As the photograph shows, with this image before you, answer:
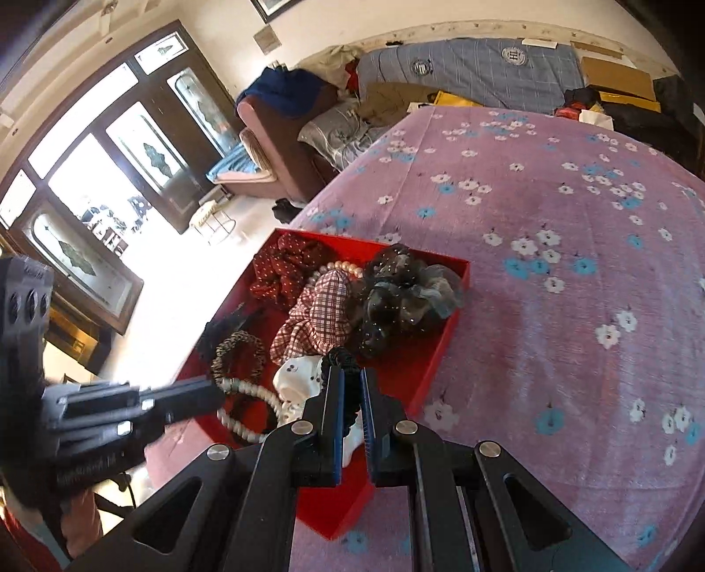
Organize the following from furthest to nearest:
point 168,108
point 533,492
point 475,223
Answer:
point 168,108 > point 475,223 > point 533,492

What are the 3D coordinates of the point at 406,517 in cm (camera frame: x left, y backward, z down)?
(-4.2, -14.6, 15.3)

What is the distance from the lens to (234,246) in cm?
203.0

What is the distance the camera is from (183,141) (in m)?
2.398

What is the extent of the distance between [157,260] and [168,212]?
2.058ft

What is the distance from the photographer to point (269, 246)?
1.033 ft

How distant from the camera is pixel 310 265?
0.940 feet

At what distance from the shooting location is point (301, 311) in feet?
0.763

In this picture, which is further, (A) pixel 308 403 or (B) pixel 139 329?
(B) pixel 139 329

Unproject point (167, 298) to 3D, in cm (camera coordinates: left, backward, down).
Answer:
(167.0, -210.3, -4.7)

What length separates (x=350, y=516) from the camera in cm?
13.9

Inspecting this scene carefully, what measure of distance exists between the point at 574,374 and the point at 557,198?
0.717 ft

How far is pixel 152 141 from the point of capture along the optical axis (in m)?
2.110

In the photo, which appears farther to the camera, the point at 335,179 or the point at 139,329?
the point at 139,329

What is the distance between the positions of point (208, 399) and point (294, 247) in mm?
194

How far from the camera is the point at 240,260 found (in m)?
1.876

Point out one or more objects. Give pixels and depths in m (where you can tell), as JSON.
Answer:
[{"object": "pale bead bracelet", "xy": [254, 407]}, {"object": "floral purple bedspread", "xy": [573, 286], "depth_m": 0.184}]

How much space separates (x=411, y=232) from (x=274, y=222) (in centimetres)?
187.0
